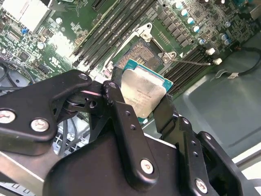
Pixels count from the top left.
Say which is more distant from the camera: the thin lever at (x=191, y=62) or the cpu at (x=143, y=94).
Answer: the thin lever
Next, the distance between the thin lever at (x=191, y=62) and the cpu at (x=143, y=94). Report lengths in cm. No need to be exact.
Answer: around 15cm
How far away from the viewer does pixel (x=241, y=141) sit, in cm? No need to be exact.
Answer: around 15cm
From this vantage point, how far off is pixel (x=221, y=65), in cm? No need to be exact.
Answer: around 25cm
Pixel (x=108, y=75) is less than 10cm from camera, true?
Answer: no
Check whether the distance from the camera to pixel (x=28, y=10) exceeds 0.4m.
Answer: no
